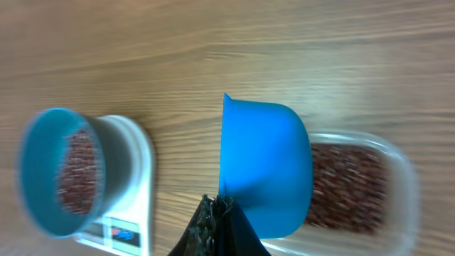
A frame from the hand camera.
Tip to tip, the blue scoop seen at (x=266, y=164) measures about 0.071 m.
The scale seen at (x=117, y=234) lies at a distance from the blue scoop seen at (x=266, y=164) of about 0.355 m.
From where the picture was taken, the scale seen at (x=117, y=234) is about 0.363 m away.
